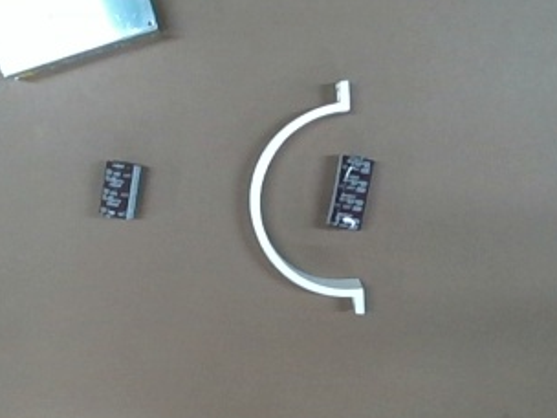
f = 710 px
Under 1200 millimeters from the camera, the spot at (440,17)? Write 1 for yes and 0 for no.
1
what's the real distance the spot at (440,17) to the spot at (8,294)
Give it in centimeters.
44.7
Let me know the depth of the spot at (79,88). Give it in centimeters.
60.1
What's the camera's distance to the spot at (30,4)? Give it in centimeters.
55.4
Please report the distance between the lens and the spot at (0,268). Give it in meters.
0.613
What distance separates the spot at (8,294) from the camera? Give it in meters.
0.616
